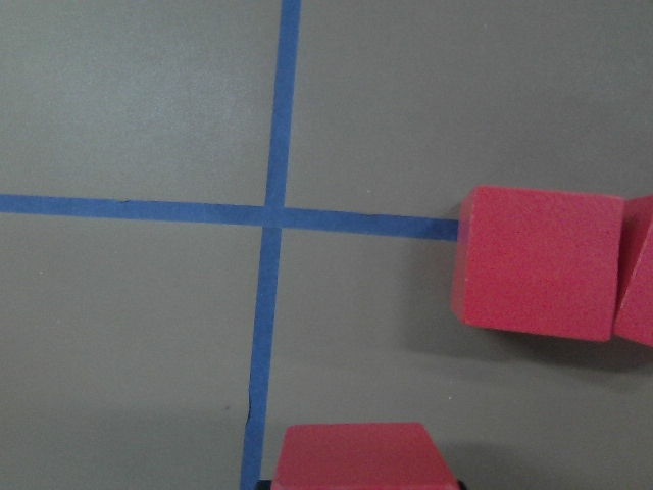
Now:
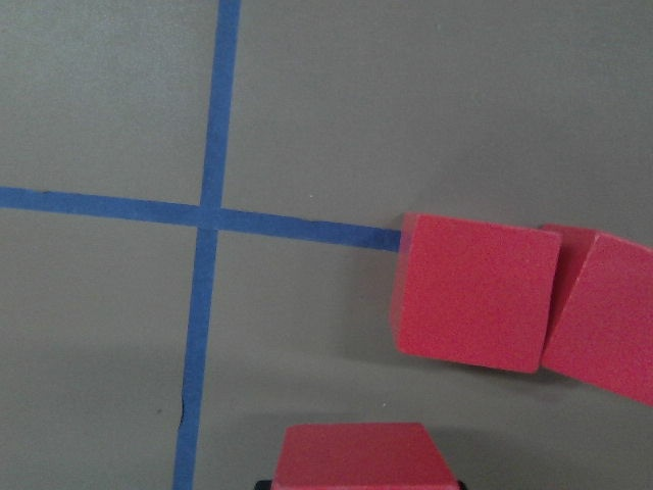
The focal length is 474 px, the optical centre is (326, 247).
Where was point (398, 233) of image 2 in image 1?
[455, 221]
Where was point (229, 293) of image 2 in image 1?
[292, 288]
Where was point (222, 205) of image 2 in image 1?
[286, 204]
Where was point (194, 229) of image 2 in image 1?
[259, 228]
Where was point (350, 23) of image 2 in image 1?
[400, 30]
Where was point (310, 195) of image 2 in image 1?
[368, 190]
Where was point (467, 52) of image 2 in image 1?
[514, 47]
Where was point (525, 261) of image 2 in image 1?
[589, 226]
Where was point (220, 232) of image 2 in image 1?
[284, 230]
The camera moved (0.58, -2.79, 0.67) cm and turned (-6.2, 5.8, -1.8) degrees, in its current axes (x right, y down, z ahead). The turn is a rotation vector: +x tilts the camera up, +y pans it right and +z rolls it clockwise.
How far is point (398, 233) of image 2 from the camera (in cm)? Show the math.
Match in image 1: (455, 221)
Lens distortion: small
Corrected for the turn = (455, 221) rotated by (6.2, -5.8, 1.8) degrees = (407, 173)
Shift in y = 173 - 233 = -60 px
Pixels from centre = 173 - 247 = -74 px
Depth = (focal length * move down - pixels from centre * move ahead) / shift = (474 * (-2.79) - (-74) * 0.67) / (-60) = (-1322.46 - (-49.58)) / (-60) = -1272.88 / (-60) = 21.2 cm
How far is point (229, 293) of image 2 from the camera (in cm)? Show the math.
Match in image 1: (292, 288)
Lens distortion: small
Corrected for the turn = (292, 288) rotated by (6.2, -5.8, 1.8) degrees = (243, 235)
Shift in y = 235 - 293 = -58 px
Pixels from centre = 235 - 247 = -12 px
Depth = (focal length * move down - pixels from centre * move ahead) / shift = (474 * (-2.79) - (-12) * 0.67) / (-58) = (-1322.46 - (-8.04)) / (-58) = -1314.42 / (-58) = 22.7 cm
